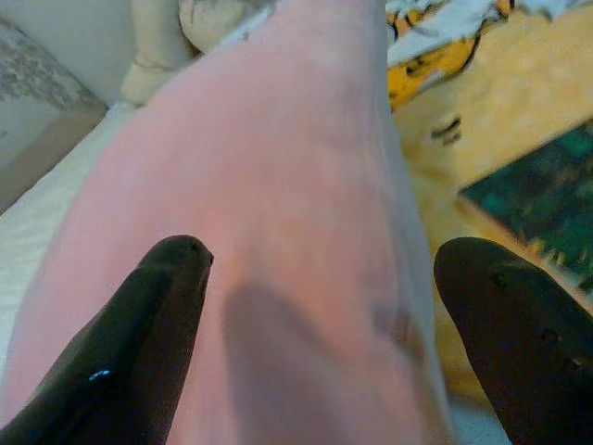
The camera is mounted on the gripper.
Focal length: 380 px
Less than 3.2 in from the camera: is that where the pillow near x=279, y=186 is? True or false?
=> False
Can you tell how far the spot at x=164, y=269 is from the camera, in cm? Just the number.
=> 8
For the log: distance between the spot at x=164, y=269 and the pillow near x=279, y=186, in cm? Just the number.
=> 7
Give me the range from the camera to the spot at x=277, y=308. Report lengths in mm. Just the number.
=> 111
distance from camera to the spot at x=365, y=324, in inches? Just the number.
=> 4
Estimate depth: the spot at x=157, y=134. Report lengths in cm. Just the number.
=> 19
